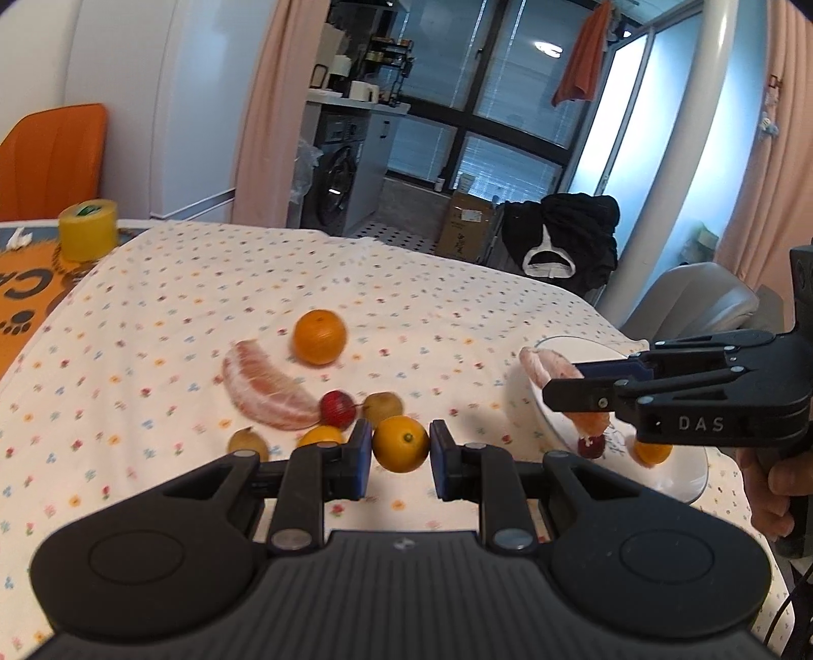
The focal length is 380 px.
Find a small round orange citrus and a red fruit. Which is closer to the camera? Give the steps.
Small round orange citrus: pixel (320, 333), depth ≈ 27.5 cm
Red fruit: pixel (337, 408), depth ≈ 23.5 cm
Compare the depths: 23.5 < 27.5
Closer to the camera: red fruit
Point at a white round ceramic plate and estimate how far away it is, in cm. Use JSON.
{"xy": [681, 477], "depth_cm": 25.6}
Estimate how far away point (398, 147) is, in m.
2.627
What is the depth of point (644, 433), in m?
0.134
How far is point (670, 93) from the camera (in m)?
1.000
